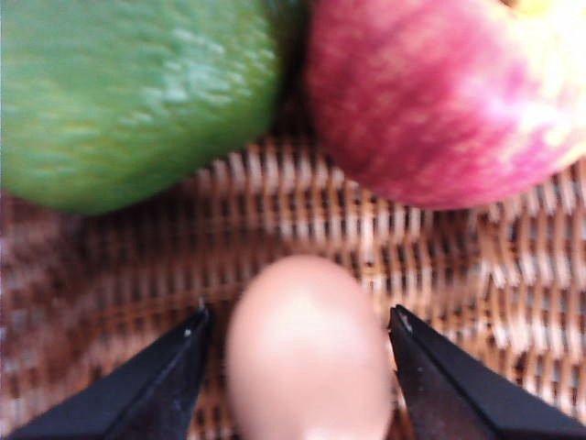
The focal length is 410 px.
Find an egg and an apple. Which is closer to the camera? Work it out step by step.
Egg: at (309, 353), depth: about 9.9 cm
Apple: at (449, 95), depth: about 7.0 cm
Depths: 7.0 < 9.9
Closer to the camera: apple
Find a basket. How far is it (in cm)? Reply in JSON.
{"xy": [303, 221], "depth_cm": 13.5}
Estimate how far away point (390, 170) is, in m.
0.088
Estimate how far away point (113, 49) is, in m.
0.075
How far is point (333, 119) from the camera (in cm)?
9.0
